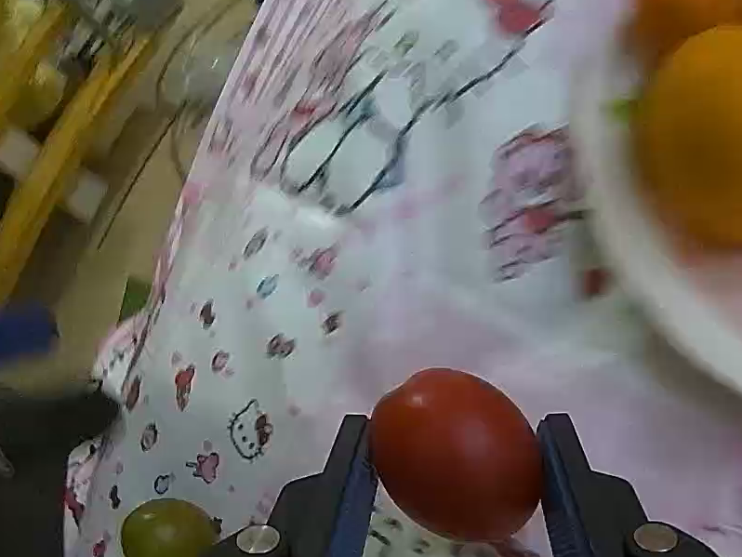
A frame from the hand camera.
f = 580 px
Slicing the image top to bottom at a point between the big orange at [740, 136] and the red tomato at [457, 455], would the big orange at [740, 136] be in the left or right half? Answer: right
Scanning upward from the bottom edge of the image, which of the big orange at [740, 136] or the red tomato at [457, 455] do you hit last? Answer: the big orange
If the photo were rotated 90 degrees counterclockwise, would the green fruit at [166, 535] appear below or above the big orange at [740, 136]? Answer: below
Which has fewer pixel columns between it and the image's right edge: the green fruit at [166, 535] or the red tomato at [457, 455]? Answer: the red tomato
